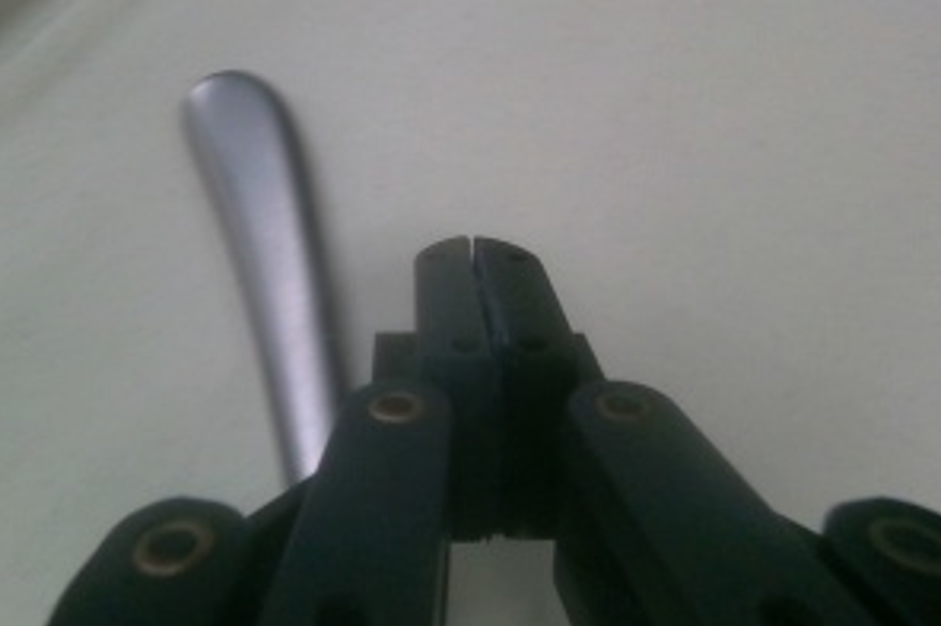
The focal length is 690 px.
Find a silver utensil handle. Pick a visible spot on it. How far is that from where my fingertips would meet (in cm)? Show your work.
Where the fingertips would meet: pixel (466, 294), depth ≈ 11.2 cm
Silver utensil handle: pixel (262, 246), depth ≈ 11.8 cm
Forward = object depth - fingertip depth = 11.8 - 11.2 = 0.6 cm
Right of the fingertips ≈ -3.4 cm
Down from the fingertips ≈ -0.8 cm
Total distance = √(forward² + right² + down²) = √(0.6² + (-3.4)² + (-0.8)²) = 3.5 cm
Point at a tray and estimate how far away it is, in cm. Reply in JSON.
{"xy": [761, 112], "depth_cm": 13.5}
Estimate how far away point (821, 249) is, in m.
0.125
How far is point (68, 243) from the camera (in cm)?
11.6
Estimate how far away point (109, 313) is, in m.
0.113
